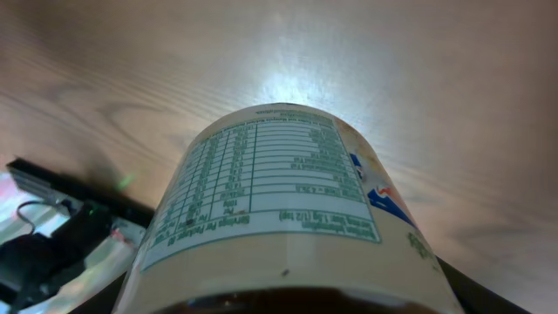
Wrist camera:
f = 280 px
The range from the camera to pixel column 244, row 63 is 10 inches.
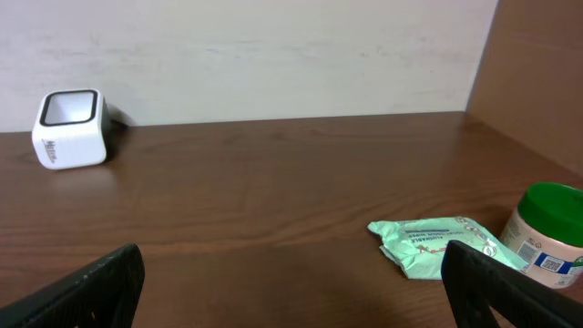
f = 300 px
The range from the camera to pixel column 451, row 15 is 23 inches.
